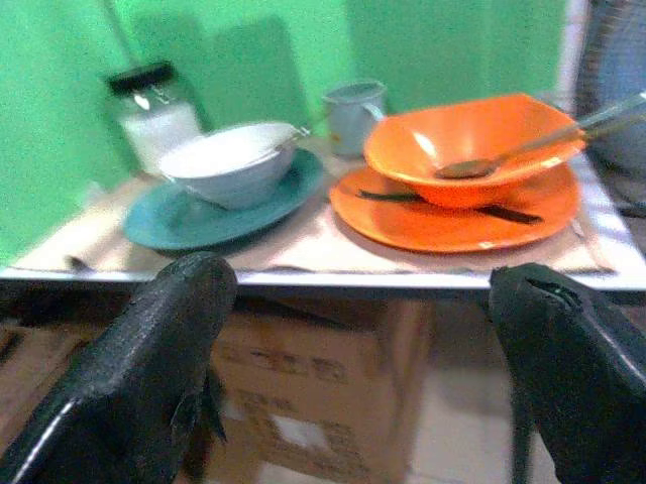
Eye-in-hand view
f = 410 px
**How far away from the viewer does the spot at pixel column 145, row 218 sit (centimeters)?**
It's roughly 46.4 cm from the lens.

**How far are the pale blue-grey cup located at column 354, row 113 and the round teal plate located at column 191, row 218 from each other (centimeters)?**
That's roughly 22.4 cm.

**Between the spot at pixel column 587, row 198 and the round teal plate located at column 191, row 218, which is at greater depth?**
The round teal plate located at column 191, row 218 is more distant.

**Measure how far the spot at pixel column 49, row 217 and the spot at pixel column 145, row 218 are from each other. (Unit: centimeters)**
Best guess: 17.4 cm.

